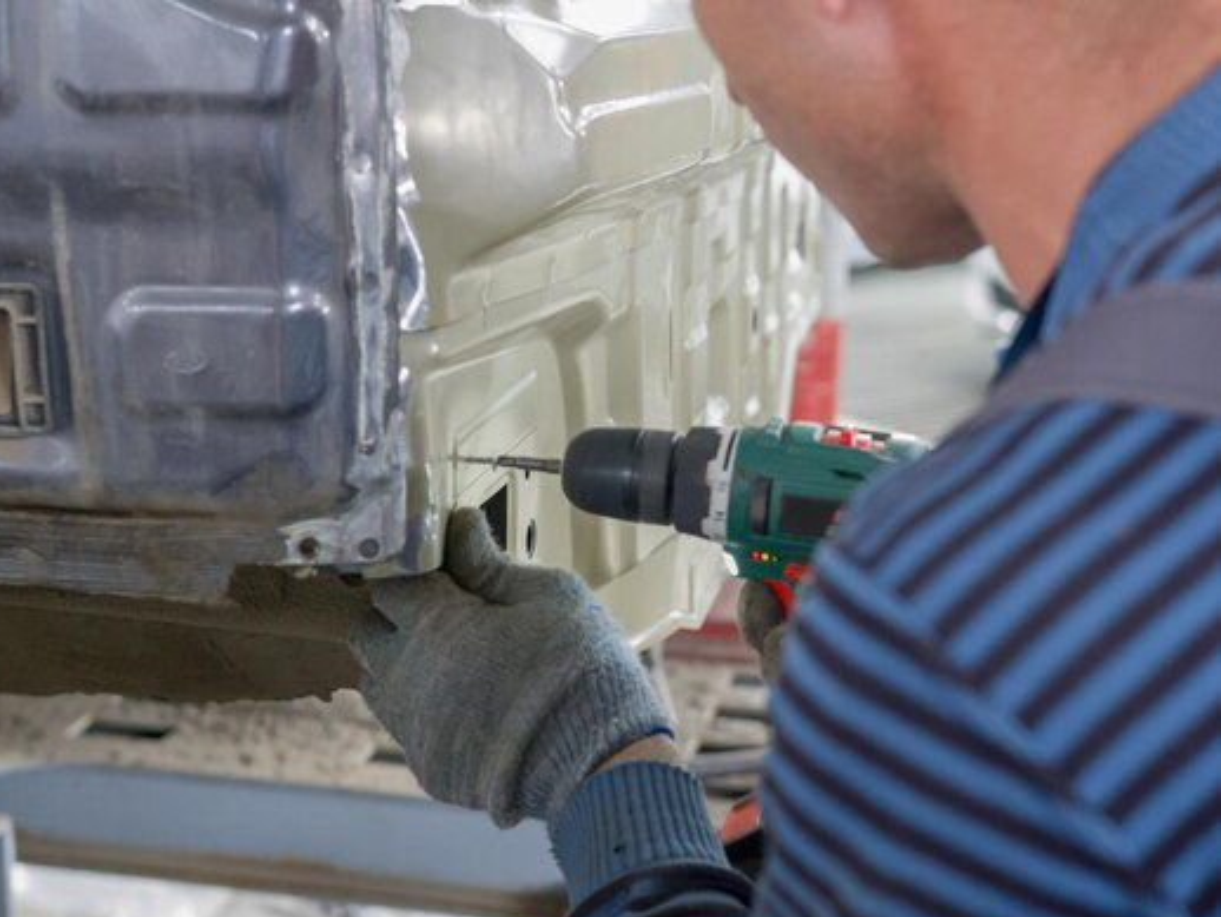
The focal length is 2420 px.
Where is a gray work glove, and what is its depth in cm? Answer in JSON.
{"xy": [500, 680], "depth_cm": 121.5}
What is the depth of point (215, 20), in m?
1.118
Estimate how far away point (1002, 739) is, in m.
0.789
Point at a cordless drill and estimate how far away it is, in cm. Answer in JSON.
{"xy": [729, 484], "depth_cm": 127.4}
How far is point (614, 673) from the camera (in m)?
1.192
